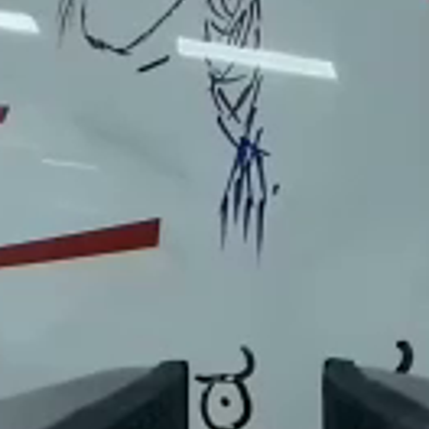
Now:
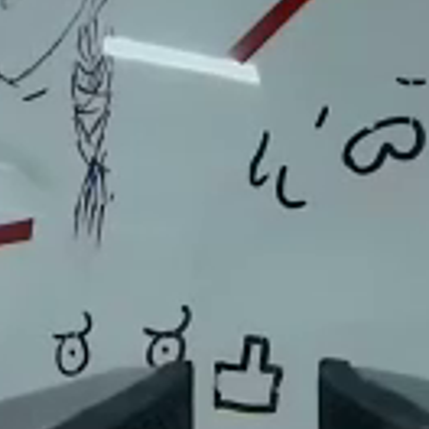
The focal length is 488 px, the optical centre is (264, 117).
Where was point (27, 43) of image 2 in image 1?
[139, 6]
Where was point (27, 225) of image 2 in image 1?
[152, 227]
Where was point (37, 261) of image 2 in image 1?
[170, 272]
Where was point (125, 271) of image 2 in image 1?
[303, 288]
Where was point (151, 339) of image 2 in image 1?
hidden
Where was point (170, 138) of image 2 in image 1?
[357, 108]
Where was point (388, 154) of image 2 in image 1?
out of view
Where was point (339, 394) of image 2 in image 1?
on the gripper
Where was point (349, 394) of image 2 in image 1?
on the gripper
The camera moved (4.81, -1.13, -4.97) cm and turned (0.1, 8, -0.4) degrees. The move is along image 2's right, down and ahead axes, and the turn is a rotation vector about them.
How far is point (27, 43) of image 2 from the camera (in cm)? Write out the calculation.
Same point in image 1: (139, 6)
Lens distortion: too large to triangulate
Estimated depth ≈ 27.7 cm
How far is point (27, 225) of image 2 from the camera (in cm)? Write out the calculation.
Same point in image 1: (152, 227)
Lens distortion: too large to triangulate
Estimated depth ≈ 22.0 cm
